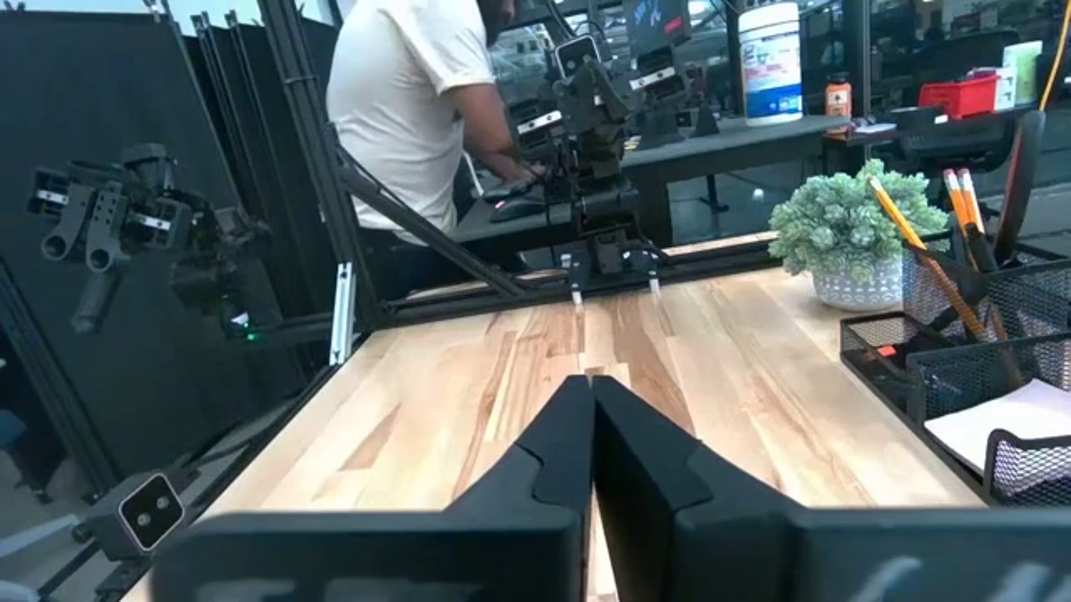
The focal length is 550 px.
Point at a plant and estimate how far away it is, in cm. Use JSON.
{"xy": [839, 234], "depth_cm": 50.2}
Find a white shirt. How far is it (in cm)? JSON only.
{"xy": [395, 42], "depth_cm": 105.6}
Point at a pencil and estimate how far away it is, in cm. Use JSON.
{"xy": [894, 214], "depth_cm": 46.0}
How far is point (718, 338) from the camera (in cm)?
55.3
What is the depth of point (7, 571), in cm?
172.6
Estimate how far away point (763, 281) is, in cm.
67.6
